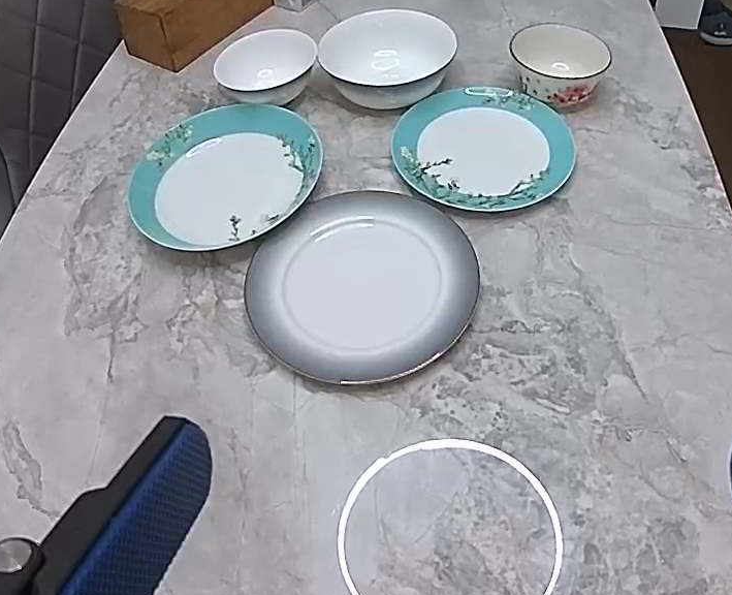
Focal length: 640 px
[request] Report the depth value at the spot at pixel <234, 138>. In metres, please. No need to be exact.
[reply] 0.68 m
[request] Which is nearer in depth, the spot at pixel <181, 589> or the spot at pixel <689, 324>?
[reply] the spot at pixel <181, 589>
[request] what depth is the spot at pixel <98, 7> at
In metres, please. No need to be exact.
[reply] 1.02 m
